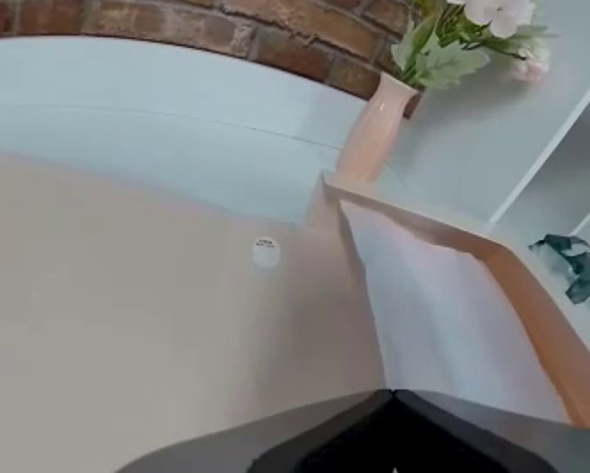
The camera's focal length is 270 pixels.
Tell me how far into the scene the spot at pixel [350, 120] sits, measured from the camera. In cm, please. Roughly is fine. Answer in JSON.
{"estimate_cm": 37}
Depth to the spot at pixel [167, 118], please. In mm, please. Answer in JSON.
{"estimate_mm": 327}
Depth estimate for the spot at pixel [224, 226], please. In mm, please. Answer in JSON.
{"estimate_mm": 207}
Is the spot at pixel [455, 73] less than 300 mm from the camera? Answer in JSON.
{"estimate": true}
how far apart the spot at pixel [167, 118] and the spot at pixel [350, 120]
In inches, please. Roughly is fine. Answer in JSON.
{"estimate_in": 9}
